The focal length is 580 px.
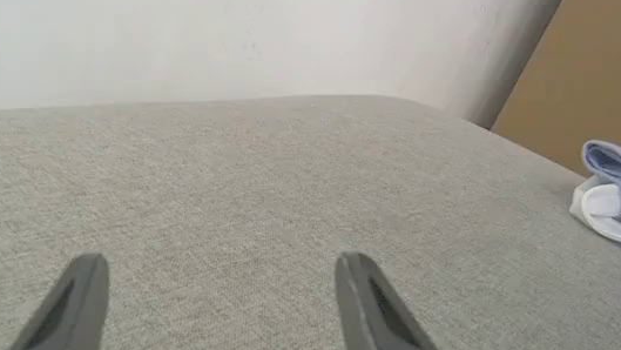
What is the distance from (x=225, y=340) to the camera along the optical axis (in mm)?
162

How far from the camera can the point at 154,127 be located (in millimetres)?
284

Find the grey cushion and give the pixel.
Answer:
(222, 166)

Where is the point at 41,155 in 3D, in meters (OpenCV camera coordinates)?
(-0.112, -0.008, 0.230)

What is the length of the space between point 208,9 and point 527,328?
402mm

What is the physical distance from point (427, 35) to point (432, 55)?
0.149 ft

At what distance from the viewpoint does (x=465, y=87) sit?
0.98m

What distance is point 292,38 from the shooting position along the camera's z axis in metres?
0.63

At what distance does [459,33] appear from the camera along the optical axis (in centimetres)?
87.3

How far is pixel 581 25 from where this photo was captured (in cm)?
90.6

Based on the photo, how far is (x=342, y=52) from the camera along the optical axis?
2.302ft

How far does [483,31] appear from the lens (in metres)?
0.92

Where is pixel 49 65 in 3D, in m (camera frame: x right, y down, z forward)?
(-0.206, -0.087, 0.438)
